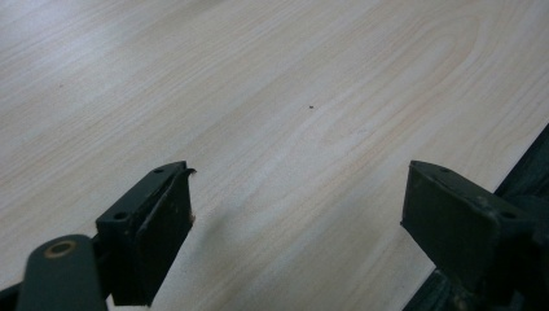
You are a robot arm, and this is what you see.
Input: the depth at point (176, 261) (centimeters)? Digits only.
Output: 11.4
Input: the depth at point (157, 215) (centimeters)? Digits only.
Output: 7.2
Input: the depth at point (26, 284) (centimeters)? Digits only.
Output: 5.1
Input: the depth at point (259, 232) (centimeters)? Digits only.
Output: 11.8
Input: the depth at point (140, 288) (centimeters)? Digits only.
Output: 6.6
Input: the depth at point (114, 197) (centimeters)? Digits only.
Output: 12.5
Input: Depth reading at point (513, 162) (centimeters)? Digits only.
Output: 12.6
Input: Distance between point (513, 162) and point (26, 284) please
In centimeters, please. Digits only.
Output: 17.2
